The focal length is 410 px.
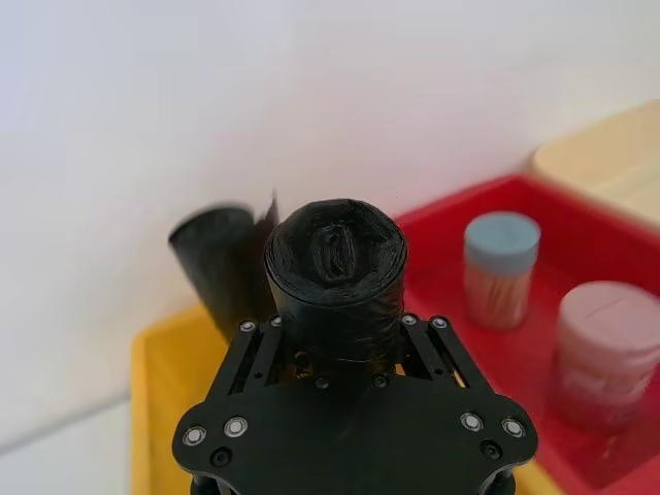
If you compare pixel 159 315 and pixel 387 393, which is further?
pixel 159 315

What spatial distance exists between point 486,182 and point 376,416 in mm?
295

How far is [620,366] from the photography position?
18.1 cm

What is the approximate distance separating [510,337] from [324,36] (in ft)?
0.80

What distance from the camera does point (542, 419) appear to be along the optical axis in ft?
0.77

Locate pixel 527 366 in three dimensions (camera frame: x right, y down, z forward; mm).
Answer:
(130, 78, 265)

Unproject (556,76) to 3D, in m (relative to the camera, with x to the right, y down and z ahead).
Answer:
(0.208, -0.157, 0.368)

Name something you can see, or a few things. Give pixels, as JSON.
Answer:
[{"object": "garbage bag", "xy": [335, 258]}]

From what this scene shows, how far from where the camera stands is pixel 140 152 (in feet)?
0.84

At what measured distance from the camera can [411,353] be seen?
0.15m

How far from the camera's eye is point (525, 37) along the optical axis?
33.6 cm

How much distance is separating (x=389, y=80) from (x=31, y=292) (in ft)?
0.95

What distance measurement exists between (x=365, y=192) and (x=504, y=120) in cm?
15.0

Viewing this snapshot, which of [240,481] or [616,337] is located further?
[616,337]

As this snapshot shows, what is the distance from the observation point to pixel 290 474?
0.10 metres

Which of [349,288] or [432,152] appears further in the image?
[432,152]

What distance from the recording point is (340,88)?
29.6cm

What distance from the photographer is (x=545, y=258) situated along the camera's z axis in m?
0.34
